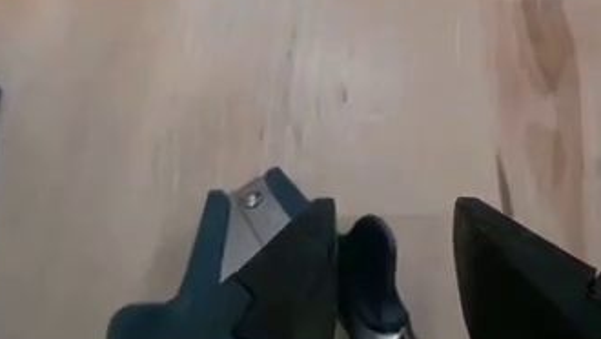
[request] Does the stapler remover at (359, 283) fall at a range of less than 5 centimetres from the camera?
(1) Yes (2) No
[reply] 2
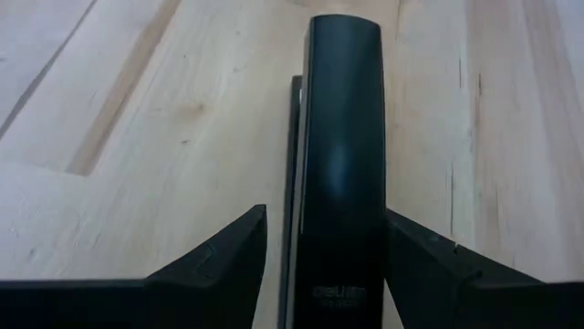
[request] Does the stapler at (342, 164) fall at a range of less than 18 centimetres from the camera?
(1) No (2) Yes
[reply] 2
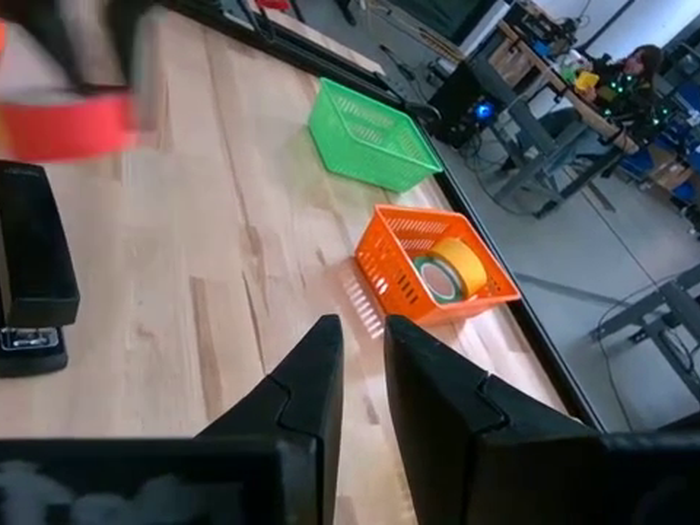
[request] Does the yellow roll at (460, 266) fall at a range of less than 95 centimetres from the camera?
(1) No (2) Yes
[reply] 2
